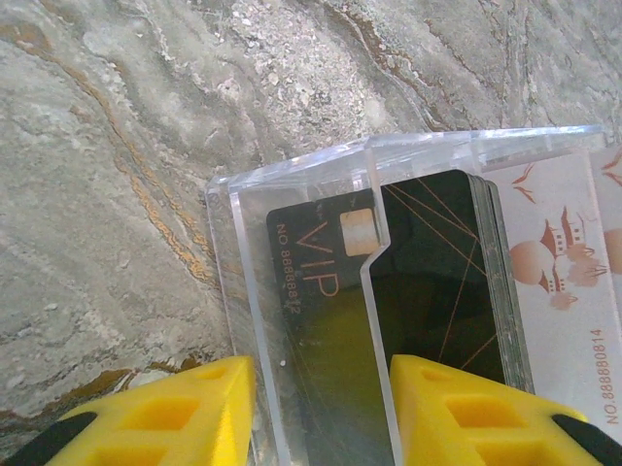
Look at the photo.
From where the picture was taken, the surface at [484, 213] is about 8.4 cm away.
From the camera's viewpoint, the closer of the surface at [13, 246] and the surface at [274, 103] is the surface at [13, 246].
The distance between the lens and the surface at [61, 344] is 8.2 cm.
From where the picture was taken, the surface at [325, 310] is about 9.8 cm away.
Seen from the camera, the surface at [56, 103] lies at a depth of 8.6 cm.
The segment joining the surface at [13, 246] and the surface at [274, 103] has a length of 8.1 cm.
